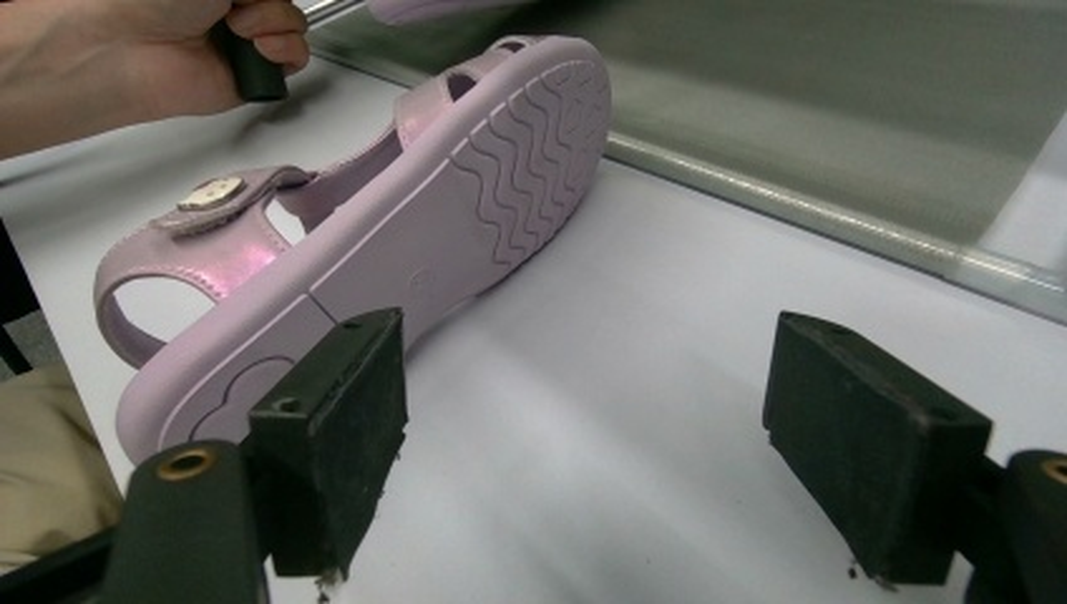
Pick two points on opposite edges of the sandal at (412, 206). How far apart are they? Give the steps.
True span ≈ 16.8 cm
Edge pixels: (131, 362), (611, 97)
Span in pixels = √((611 − 131)² + (362 − 97)²) = 548 px
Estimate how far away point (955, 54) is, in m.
0.239
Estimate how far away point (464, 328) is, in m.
0.182
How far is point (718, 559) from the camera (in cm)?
12.3
